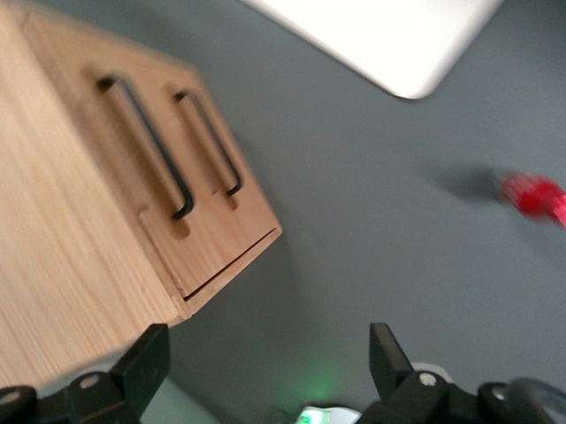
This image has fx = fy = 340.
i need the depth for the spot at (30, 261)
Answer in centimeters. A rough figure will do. Around 36 cm
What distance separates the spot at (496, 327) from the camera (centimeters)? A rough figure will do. Around 56 cm
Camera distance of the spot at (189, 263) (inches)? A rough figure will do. Around 15 in
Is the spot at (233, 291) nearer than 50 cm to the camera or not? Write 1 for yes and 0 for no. 0
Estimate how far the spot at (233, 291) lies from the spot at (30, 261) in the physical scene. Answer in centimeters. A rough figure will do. Around 38 cm
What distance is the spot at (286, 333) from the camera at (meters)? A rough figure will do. Around 0.67 m
